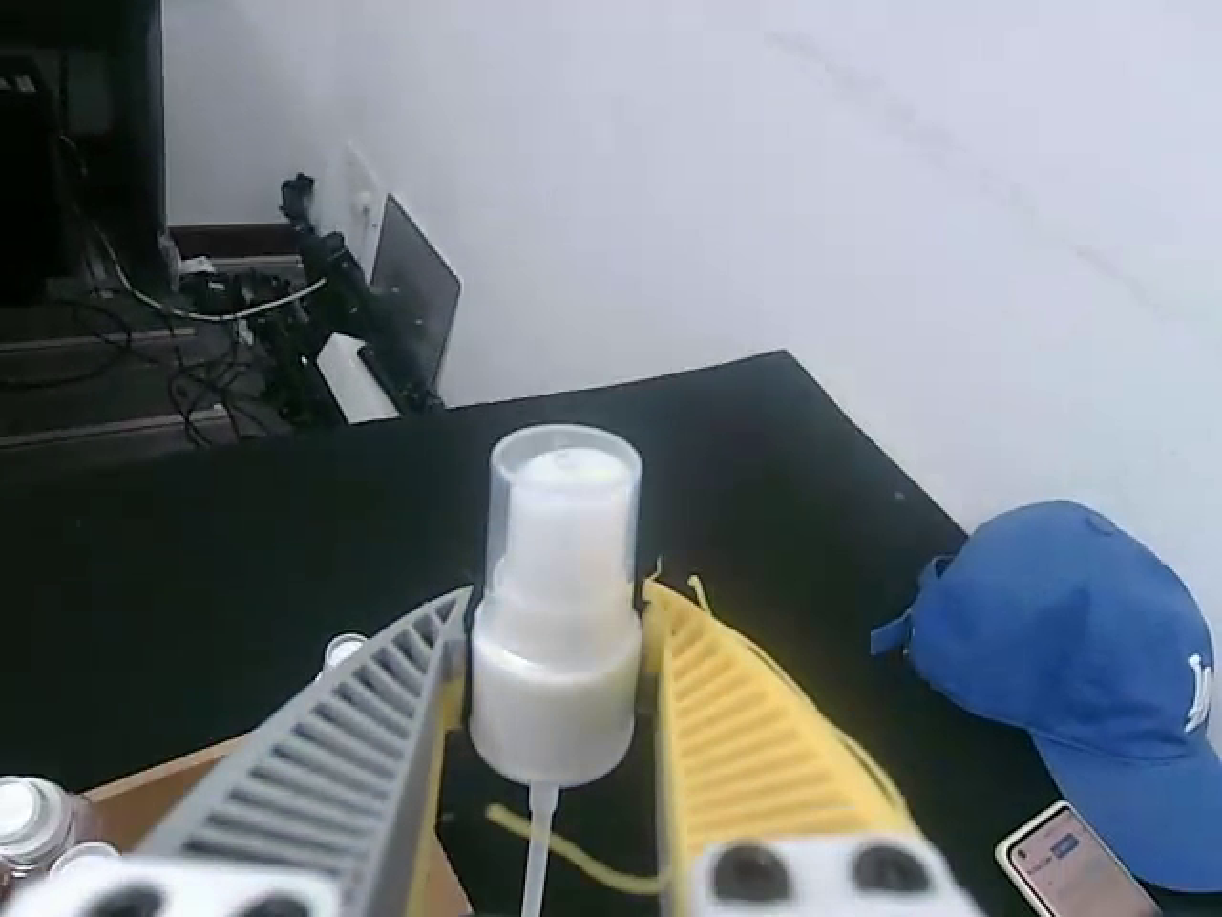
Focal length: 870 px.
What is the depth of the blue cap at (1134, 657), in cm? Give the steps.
Actual size ≈ 13.7 cm
Edge pixels: (1045, 763), (1189, 592)
Apparent size = √((1189 - 1045)² + (763 - 592)²) = 224 px
Distance from the camera = focal length · actual size / apparent size = 870 · 13.7 / 224 = 53.2 cm
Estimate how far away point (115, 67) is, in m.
1.688
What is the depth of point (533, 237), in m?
1.236
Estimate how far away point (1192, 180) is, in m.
0.545
